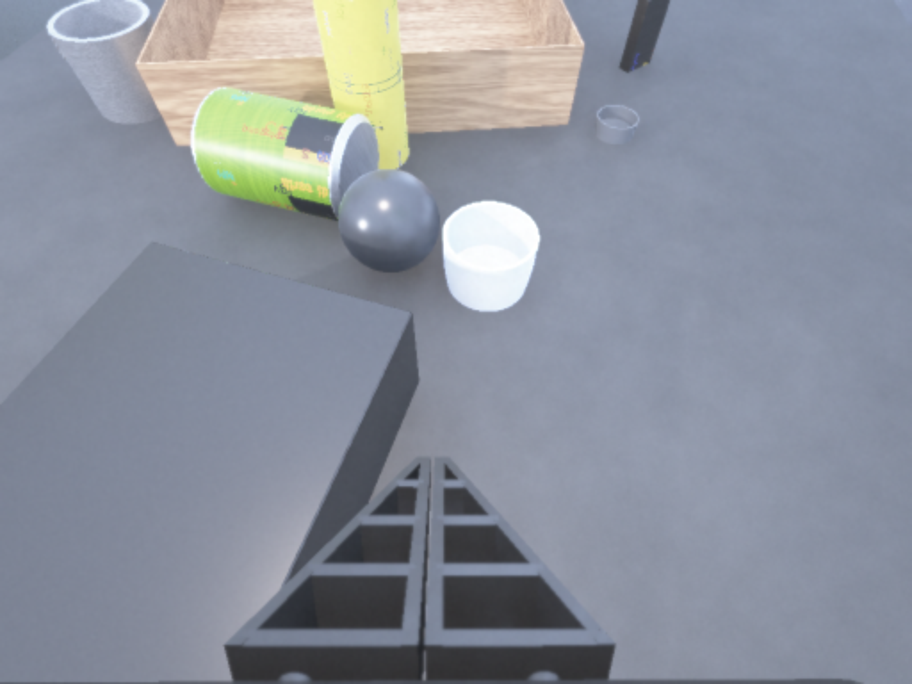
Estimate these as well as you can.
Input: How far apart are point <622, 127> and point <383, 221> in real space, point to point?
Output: 10.5 in
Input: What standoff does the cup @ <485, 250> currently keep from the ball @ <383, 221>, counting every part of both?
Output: 0.2 in
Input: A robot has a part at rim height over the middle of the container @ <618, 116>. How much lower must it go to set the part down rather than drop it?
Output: 0.5 in
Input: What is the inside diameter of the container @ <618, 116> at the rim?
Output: 1.3 in
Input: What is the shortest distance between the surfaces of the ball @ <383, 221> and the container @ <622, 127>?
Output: 7.4 in
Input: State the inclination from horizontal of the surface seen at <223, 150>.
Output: 58°
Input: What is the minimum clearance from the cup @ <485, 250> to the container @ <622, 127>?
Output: 6.4 in
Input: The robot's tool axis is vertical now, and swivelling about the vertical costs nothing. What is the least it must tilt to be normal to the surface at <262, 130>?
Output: 30°
